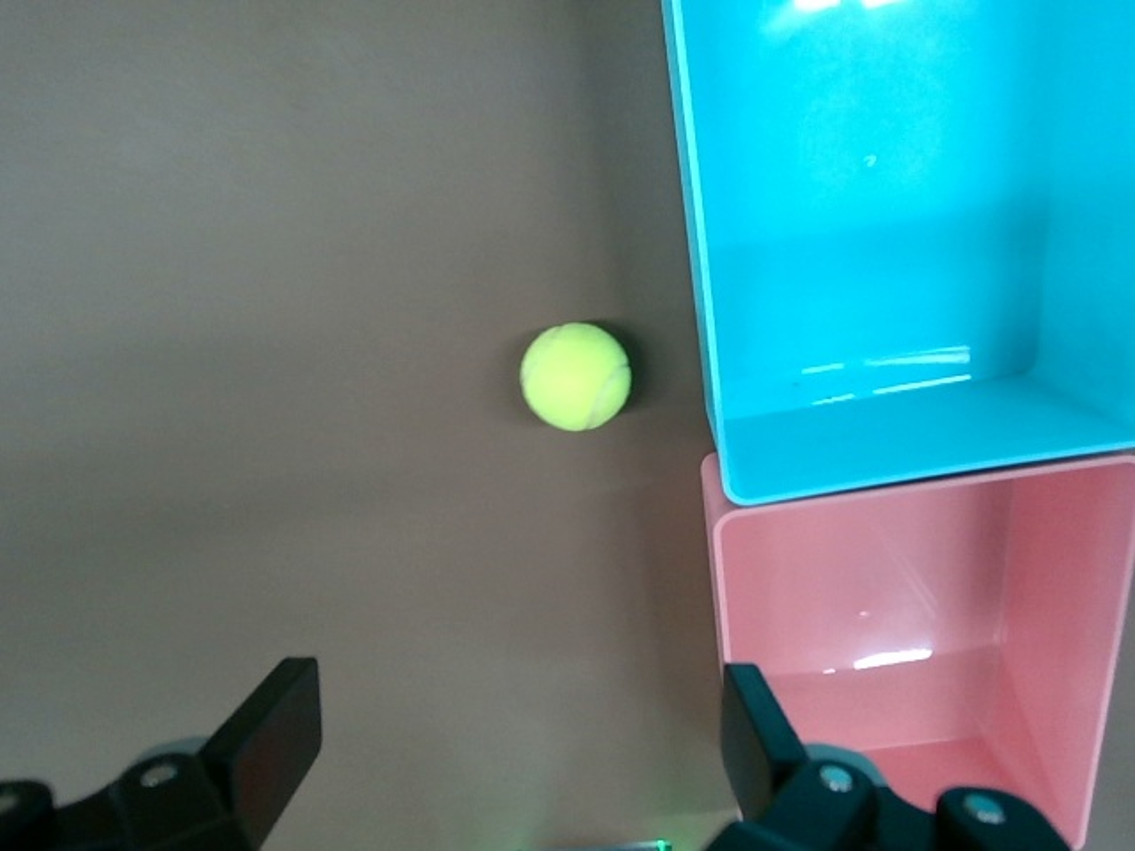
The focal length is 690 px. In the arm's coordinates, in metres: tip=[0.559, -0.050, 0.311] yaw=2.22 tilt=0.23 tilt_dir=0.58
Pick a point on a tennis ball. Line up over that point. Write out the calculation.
Tennis ball: at (573, 367)
Going straight down, the gripper lands at: (555, 376)
Error right in the picture ≈ 0.011 m
Error up in the picture ≈ 0.006 m
Picture right, in the arm's axes = (cos(yaw), sin(yaw)) = (cos(2.22), sin(2.22)) = (-0.605, 0.797)
Picture up, in the arm's axes = (-sin(yaw), cos(yaw)) = (-0.797, -0.605)
Move = error right × picture right + error up × picture up = 0.011 × (-0.605, 0.797) + 0.006 × (-0.797, -0.605) = (-0.011, 0.005) m
New position = tip + move = (0.559, -0.050) + (-0.011, 0.005) = (0.548, -0.045) m
Length of the move = √((-0.011)² + 0.005²) = 0.012 m
Already lined up (within 0.02 m)? 0.012 < 0.02, so yes
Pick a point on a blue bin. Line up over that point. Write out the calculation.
Blue bin: at (908, 169)
Going straight down, the gripper lands at: (555, 376)
Error right in the picture ≈ 0.214 m
Error up in the picture ≈ 0.116 m
Picture right, in the arm's axes = (cos(yaw), sin(yaw)) = (cos(2.22), sin(2.22)) = (-0.605, 0.797)
Picture up, in the arm's axes = (-sin(yaw), cos(yaw)) = (-0.797, -0.605)
Move = error right × picture right + error up × picture up = 0.214 × (-0.605, 0.797) + 0.116 × (-0.797, -0.605) = (-0.222, 0.100) m
New position = tip + move = (0.559, -0.050) + (-0.222, 0.100) = (0.337, 0.050) m
Length of the move = √((-0.222)² + 0.100²) = 0.243 m
Already lined up (within 0.02 m)? 0.243 ≥ 0.02, so no
